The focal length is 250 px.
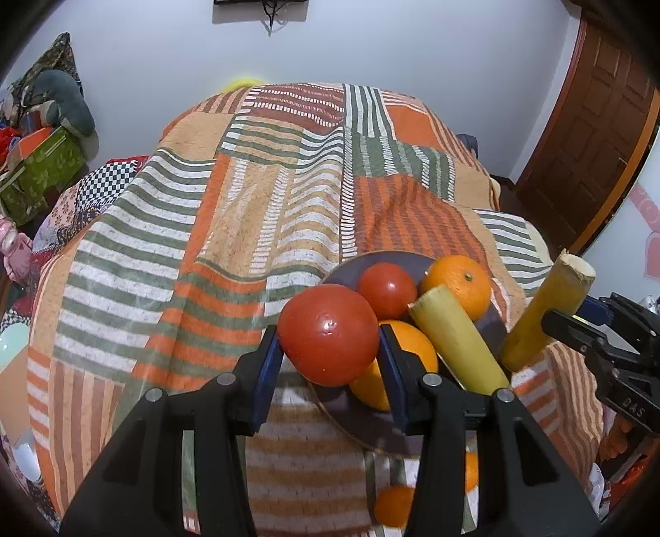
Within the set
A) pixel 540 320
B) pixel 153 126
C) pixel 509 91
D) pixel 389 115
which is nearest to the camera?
pixel 540 320

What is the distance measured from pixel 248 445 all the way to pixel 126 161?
2.473ft

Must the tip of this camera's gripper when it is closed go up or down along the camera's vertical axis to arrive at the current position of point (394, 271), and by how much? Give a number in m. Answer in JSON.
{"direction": "up", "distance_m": 0.031}

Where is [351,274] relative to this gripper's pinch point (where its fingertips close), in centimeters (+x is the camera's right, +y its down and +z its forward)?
(1.8, -2.8, 9.0)

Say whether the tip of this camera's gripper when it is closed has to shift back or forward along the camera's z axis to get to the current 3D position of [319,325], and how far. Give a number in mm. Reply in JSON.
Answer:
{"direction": "back", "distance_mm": 34}

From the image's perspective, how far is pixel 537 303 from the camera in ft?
0.43

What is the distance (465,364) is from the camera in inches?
5.89

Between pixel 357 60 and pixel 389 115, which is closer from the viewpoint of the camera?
pixel 389 115

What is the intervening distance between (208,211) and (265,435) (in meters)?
0.24

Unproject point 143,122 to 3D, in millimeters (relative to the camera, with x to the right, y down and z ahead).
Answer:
(-931, -710, 844)

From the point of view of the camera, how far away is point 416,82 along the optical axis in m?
1.03

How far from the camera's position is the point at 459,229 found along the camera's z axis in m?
0.30

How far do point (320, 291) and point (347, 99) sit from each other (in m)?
0.52

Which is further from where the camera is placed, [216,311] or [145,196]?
[145,196]

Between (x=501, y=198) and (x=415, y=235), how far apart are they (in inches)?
73.62

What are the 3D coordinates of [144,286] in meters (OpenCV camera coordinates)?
(-0.174, 0.019, 0.189)

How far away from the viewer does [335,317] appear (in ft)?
0.32

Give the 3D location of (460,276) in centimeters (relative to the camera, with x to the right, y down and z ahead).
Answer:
(10.5, 0.8, 18.7)

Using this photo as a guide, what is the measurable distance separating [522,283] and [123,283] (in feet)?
1.44

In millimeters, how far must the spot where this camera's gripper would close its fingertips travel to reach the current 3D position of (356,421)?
70

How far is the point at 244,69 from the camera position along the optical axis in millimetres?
832

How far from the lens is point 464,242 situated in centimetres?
28.6

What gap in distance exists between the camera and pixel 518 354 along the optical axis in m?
0.15

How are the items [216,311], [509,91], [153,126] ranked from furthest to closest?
[509,91]
[153,126]
[216,311]

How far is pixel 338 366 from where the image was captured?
9.5cm

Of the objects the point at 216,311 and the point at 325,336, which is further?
the point at 216,311

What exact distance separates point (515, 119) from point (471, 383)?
2016mm
